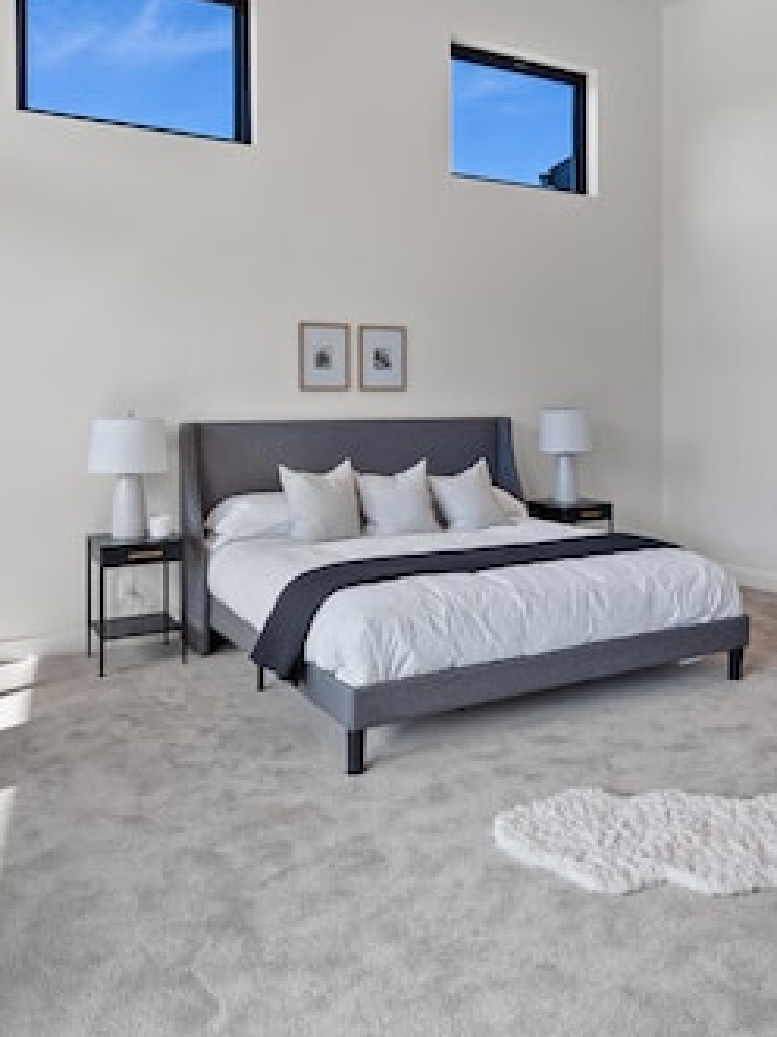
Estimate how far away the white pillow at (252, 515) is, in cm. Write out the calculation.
Edges: (205, 523), (289, 513)
Actual size: about 40.0 cm
Size in the image = sqrt((289 - 205)^2 + (523 - 513)^2) = 85 px
Focal length: about 980 px
Depth = focal length * actual size / size in the image = 980 * 40.0 / 85 = 461.2 cm
